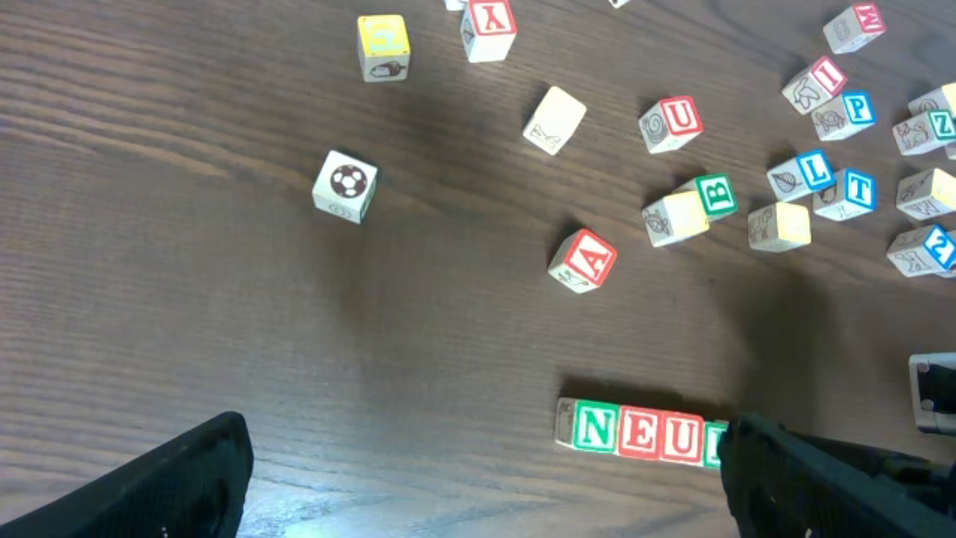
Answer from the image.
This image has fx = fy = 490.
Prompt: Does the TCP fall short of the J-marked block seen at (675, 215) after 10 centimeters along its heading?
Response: Yes.

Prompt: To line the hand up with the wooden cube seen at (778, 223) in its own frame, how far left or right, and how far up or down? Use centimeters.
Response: right 22.3, down 5.5

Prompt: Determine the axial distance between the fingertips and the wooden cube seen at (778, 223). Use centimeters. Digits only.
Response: 26.9

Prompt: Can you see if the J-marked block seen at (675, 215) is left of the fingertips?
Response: No.

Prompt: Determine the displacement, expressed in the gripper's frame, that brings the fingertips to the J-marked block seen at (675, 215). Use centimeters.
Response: right 13.6, down 4.3, forward 25.1

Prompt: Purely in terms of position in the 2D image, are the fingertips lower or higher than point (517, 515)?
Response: Higher.

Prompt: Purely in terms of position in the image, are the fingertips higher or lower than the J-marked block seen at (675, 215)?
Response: Lower.

